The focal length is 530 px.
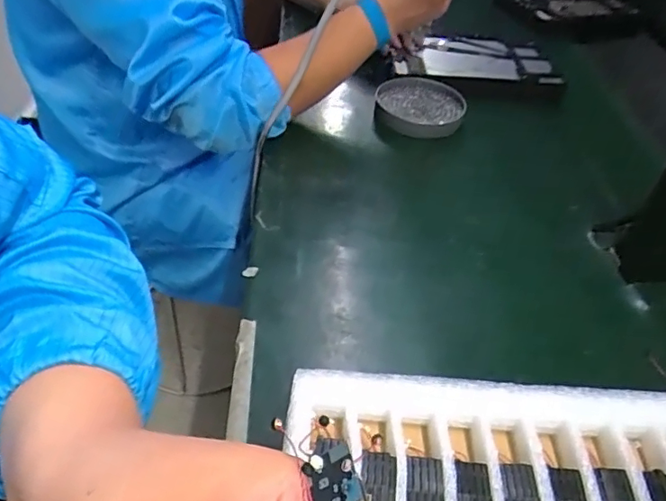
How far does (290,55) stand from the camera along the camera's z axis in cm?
61.6

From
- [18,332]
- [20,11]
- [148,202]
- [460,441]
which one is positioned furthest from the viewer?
[148,202]

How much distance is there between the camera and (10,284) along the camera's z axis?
0.880 feet

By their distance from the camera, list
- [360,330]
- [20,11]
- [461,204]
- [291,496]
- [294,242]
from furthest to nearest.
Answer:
1. [20,11]
2. [461,204]
3. [294,242]
4. [360,330]
5. [291,496]

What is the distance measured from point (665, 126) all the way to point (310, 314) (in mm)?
474

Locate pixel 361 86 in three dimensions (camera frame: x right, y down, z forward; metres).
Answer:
(0.039, -0.224, 0.724)

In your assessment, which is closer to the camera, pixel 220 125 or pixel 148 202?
pixel 220 125

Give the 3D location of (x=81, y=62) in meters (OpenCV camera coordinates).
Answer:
(-0.324, -0.241, 0.682)

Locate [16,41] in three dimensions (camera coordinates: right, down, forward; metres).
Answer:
(-0.413, -0.272, 0.693)

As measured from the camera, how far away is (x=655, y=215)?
503 mm

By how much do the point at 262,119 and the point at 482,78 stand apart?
343 millimetres

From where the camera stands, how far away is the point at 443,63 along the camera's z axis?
83.8 centimetres

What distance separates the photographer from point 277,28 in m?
0.900

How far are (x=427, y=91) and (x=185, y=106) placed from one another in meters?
0.350

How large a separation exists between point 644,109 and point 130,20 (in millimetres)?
590

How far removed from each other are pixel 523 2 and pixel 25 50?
0.885m

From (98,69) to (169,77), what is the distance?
0.190m

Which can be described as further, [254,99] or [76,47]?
[76,47]

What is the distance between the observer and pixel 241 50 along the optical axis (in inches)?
22.78

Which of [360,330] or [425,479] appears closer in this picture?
[425,479]

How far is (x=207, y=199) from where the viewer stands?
80.2 centimetres

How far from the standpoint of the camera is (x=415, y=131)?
659 millimetres

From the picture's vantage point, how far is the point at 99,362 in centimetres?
24.0
